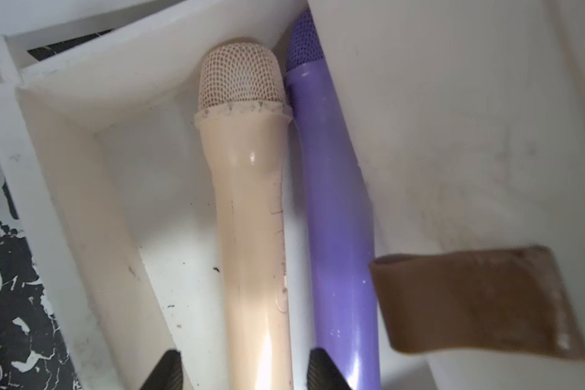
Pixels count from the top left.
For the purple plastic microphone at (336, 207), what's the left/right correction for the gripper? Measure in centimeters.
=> Right by 4 cm
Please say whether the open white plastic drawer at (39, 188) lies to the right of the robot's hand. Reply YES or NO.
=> NO
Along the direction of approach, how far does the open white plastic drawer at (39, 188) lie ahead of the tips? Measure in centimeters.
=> 4 cm
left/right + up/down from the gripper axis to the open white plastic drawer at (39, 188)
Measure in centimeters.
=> Left by 8 cm, then up by 4 cm
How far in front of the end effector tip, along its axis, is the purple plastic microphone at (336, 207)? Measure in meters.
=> 0.07 m
